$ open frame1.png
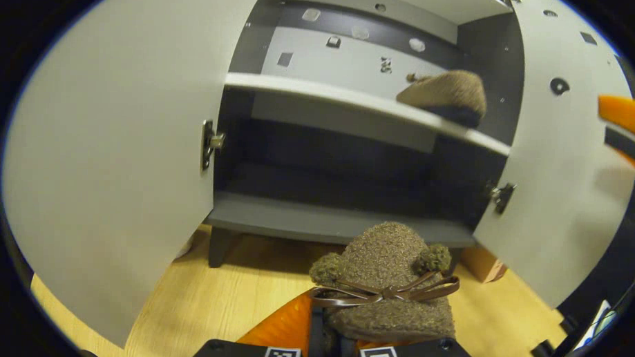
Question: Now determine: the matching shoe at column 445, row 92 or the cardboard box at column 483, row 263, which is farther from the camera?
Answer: For the matching shoe at column 445, row 92 versus the cardboard box at column 483, row 263, the deeper object is the cardboard box.

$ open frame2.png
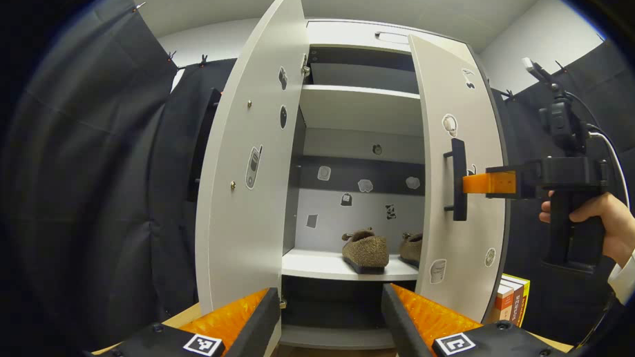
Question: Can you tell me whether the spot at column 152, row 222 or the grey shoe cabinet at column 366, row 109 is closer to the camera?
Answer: In this photo, of the spot at column 152, row 222 and the grey shoe cabinet at column 366, row 109, the one closer to the camera is the grey shoe cabinet at column 366, row 109.

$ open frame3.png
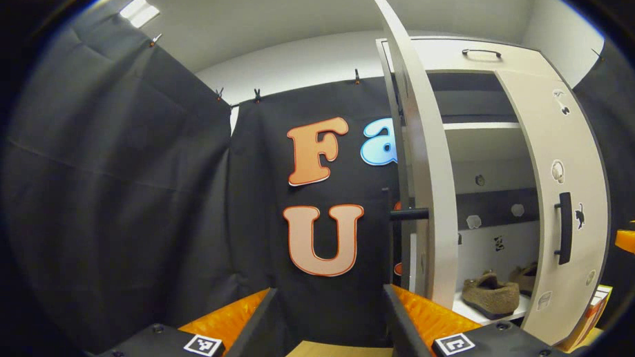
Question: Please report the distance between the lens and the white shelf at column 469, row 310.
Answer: From where the picture was taken, the white shelf at column 469, row 310 is about 35.1cm away.

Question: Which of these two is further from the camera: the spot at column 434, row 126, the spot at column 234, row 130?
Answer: Of the spot at column 434, row 126 and the spot at column 234, row 130, the one sitting further away is the spot at column 234, row 130.

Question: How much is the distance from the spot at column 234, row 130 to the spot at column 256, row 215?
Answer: A straight line from the spot at column 234, row 130 to the spot at column 256, row 215 would be 53.3cm long.

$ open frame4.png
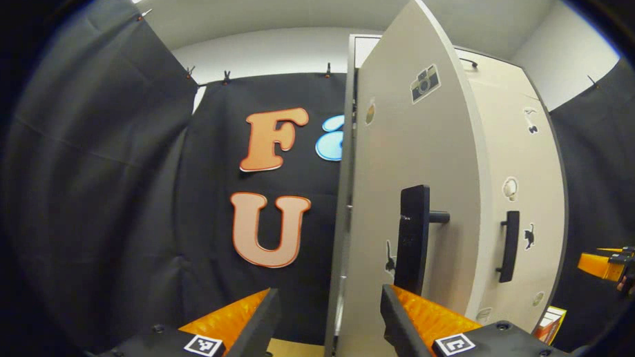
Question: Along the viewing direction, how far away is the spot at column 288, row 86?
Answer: The z-distance from the camera to the spot at column 288, row 86 is 108.8cm.

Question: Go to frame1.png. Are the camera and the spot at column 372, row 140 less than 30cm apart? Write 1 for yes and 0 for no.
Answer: 0

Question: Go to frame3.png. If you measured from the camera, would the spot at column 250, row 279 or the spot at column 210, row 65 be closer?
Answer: Between the spot at column 250, row 279 and the spot at column 210, row 65, the one more in the foreground is the spot at column 250, row 279.

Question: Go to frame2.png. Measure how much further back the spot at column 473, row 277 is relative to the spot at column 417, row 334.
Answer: The depth of the spot at column 473, row 277 exceeds that of the spot at column 417, row 334 by 25.3cm.

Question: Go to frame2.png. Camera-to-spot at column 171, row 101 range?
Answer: The camera depth at the spot at column 171, row 101 is 93.6cm.

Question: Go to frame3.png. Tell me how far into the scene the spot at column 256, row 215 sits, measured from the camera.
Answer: The estimated depth of the spot at column 256, row 215 from the camera is 98.3cm.

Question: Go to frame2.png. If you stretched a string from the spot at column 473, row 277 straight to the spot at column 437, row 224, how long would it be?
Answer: The estimated distance from the spot at column 437, row 224 to the spot at column 473, row 277 is 18.4cm.

